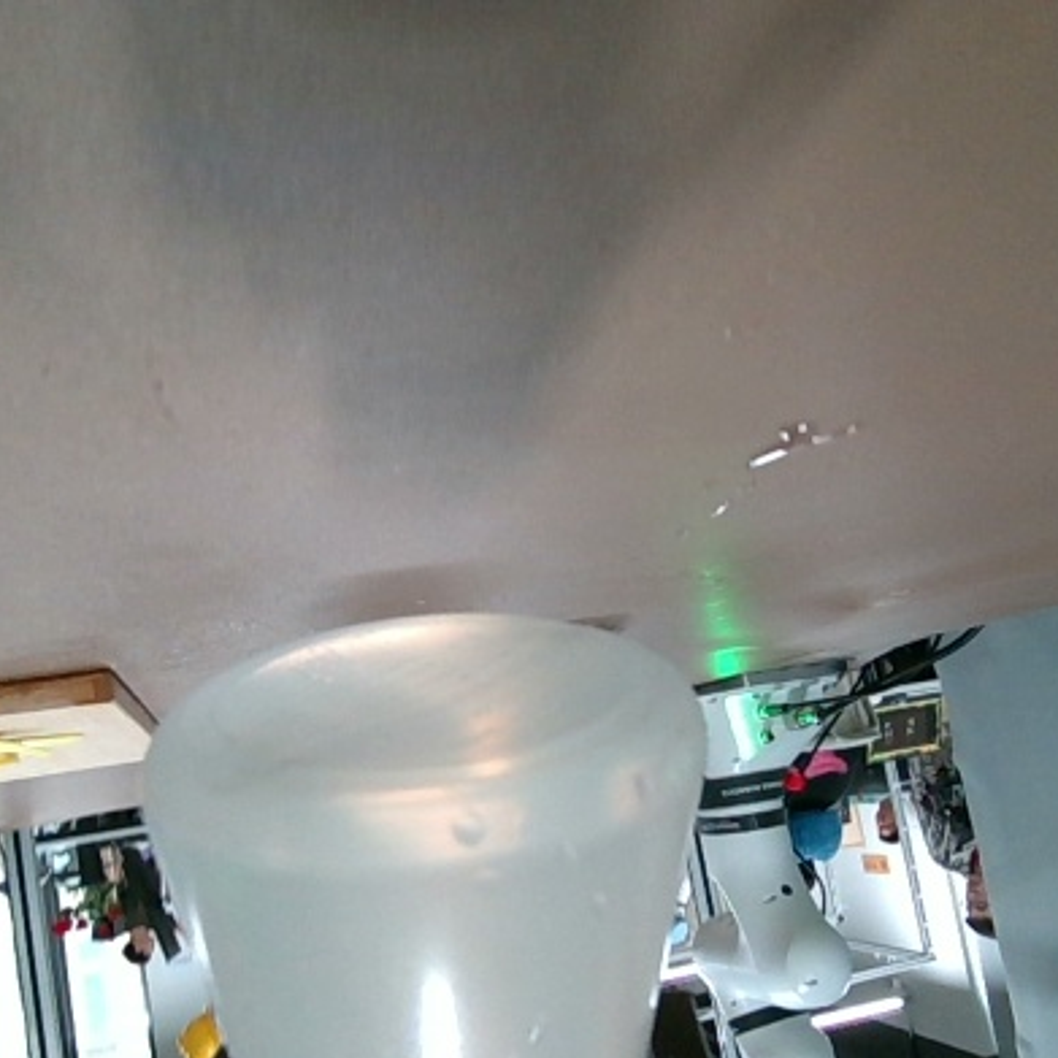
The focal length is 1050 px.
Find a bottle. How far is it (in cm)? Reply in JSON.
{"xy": [437, 894], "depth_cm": 10.4}
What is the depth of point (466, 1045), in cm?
11.1
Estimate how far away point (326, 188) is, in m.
0.158
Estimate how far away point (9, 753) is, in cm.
60.1
